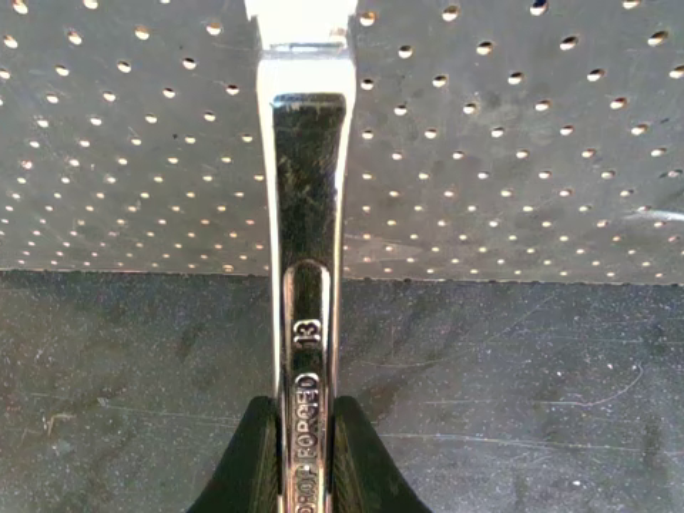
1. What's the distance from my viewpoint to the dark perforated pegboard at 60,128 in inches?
7.8 inches
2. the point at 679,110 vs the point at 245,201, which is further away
The point at 245,201
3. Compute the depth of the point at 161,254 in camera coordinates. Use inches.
11.6 inches
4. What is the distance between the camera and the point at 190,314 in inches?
12.0 inches
